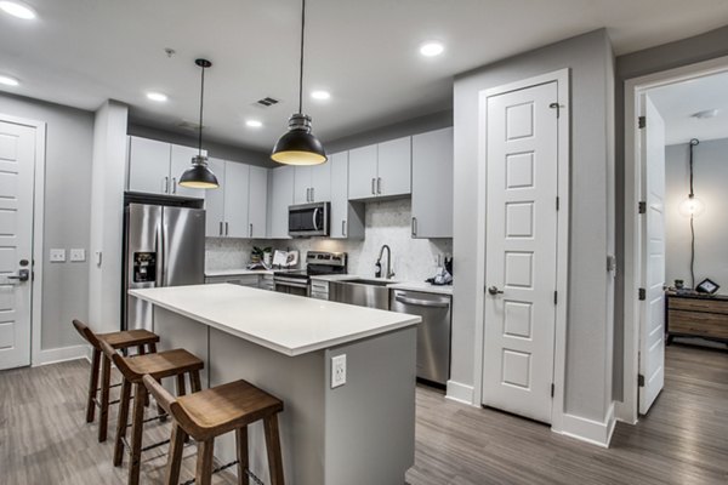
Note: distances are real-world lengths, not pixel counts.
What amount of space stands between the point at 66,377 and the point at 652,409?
518 centimetres

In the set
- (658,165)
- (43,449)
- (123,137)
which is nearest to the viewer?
(43,449)

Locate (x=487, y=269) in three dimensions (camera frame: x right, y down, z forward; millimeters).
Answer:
(960, 213, 2867)

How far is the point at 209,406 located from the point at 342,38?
7.86 ft

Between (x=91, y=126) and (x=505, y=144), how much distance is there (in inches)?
173

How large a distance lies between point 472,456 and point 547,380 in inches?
30.8

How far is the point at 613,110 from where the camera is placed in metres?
2.57

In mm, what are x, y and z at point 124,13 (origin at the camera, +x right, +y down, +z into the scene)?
(-1507, -1438, 2312)

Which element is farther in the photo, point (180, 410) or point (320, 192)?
point (320, 192)

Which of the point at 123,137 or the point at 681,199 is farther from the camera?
the point at 681,199

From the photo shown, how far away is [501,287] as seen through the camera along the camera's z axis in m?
2.79

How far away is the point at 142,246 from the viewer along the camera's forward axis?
3865 mm

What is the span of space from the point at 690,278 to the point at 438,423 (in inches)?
193

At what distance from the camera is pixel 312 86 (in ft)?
11.0

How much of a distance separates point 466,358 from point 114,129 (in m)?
4.08

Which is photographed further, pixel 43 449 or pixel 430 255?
pixel 430 255

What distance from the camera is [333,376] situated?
1543mm

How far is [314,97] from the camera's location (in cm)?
363

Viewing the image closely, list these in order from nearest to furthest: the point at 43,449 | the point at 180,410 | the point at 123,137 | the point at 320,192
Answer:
the point at 180,410
the point at 43,449
the point at 123,137
the point at 320,192

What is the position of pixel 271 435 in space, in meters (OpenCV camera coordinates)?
(-0.40, 0.83, 1.57)

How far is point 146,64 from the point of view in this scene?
9.77ft

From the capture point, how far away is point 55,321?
3.92 metres

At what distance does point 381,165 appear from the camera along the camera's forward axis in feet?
13.6
